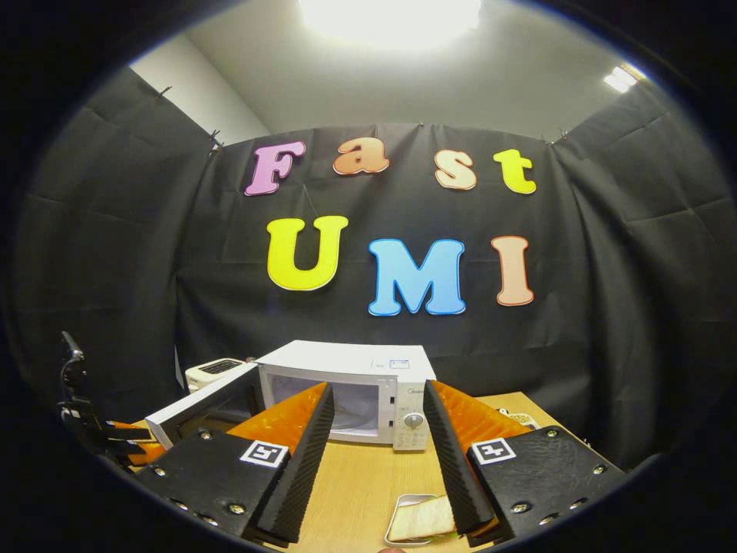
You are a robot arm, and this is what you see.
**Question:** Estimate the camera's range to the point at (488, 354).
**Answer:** 30.1 in

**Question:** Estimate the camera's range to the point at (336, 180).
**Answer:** 36.4 in

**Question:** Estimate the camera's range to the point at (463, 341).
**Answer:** 31.1 in

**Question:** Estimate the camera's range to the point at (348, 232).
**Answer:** 35.0 in

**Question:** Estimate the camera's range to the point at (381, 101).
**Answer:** 68.5 in

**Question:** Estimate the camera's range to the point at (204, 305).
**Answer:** 35.1 in

